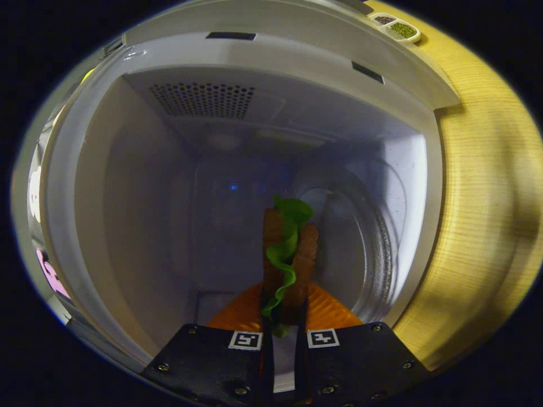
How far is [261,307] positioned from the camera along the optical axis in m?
0.092

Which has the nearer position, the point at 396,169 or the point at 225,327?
the point at 225,327

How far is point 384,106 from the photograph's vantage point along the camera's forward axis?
0.065 metres

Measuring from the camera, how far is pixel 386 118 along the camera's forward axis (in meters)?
0.072

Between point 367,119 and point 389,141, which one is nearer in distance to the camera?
point 367,119

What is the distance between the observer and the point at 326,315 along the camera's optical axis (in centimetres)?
7.8

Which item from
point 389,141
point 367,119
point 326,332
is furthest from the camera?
point 389,141

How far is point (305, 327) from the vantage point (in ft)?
0.227

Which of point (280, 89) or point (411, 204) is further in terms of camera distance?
point (411, 204)

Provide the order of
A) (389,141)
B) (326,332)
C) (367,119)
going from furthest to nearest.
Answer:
1. (389,141)
2. (367,119)
3. (326,332)

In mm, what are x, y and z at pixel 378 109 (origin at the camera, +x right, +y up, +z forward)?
(52, 53, 66)

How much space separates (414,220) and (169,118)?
7.25 inches

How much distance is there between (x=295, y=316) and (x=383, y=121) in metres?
0.145

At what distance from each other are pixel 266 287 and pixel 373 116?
0.132 meters

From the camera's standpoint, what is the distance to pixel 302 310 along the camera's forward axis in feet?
0.285

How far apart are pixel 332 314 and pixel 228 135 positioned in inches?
6.83

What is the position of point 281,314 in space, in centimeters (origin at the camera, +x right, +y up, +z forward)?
(0.5, -8.1, 9.7)

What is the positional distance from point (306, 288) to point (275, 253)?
0.033 metres

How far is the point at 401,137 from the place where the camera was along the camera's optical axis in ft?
0.289

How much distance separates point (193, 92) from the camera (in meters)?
0.065

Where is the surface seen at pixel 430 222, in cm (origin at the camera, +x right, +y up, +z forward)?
(10.7, -1.4, 8.6)

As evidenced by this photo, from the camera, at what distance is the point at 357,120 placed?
0.085 metres
